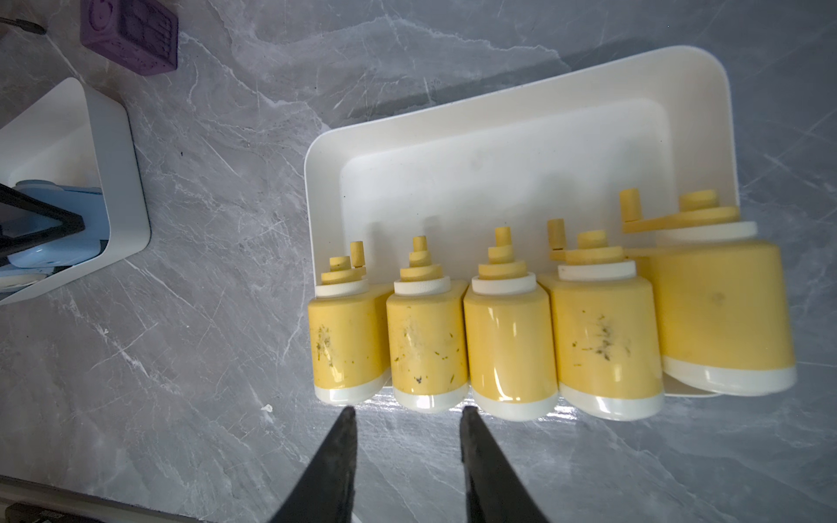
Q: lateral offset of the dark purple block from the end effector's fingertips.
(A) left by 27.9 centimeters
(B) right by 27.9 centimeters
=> A
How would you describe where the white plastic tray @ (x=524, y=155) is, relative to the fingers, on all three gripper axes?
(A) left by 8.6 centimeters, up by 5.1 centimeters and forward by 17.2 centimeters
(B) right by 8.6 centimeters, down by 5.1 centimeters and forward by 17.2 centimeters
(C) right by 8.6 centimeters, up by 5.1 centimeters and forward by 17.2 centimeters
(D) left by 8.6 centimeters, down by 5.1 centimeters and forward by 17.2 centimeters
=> C
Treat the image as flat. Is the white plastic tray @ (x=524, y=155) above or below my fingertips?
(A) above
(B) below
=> A
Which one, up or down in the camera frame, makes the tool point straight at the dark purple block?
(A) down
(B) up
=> B
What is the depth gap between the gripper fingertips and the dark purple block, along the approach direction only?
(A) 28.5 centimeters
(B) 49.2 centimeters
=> A
